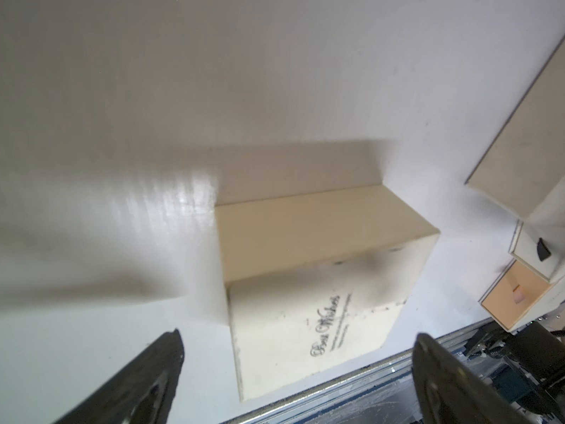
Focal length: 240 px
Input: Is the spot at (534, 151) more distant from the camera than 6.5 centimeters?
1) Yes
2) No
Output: 1
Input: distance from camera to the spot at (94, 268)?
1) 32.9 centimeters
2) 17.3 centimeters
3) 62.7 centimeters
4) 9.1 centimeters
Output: 4
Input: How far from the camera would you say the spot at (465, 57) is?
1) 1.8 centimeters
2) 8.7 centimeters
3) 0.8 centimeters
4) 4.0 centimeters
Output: 2
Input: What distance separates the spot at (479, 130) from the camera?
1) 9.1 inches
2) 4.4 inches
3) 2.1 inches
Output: 2
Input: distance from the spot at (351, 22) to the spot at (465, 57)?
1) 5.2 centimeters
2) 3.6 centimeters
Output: 1
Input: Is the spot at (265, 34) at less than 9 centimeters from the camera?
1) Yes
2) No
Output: 1
